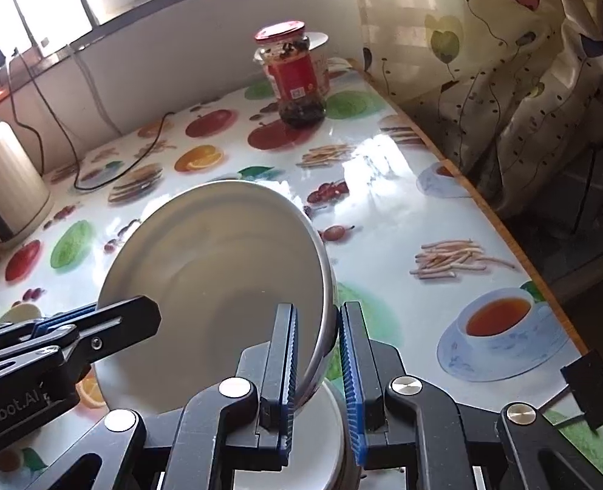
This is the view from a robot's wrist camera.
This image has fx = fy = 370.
Measure the straight-line distance from the spot at column 415, row 422 to the spot at column 16, row 341.
(A) 355 mm
(B) 165 mm
(C) 77 mm
B
Depth to the spot at column 314, row 95, please.
(A) 764 mm
(B) 461 mm
(C) 168 mm
(D) 279 mm
B
Which one is closer up, the spot at column 511, row 13 or the spot at column 346, row 195?
(A) the spot at column 511, row 13
(B) the spot at column 346, row 195
B
Depth to the spot at column 512, row 316, please.
(A) 403 mm
(B) 232 mm
(C) 698 mm
B
Which is the closer of the two, the spot at column 415, row 422 or the spot at column 206, row 16?
(A) the spot at column 415, row 422
(B) the spot at column 206, row 16
A
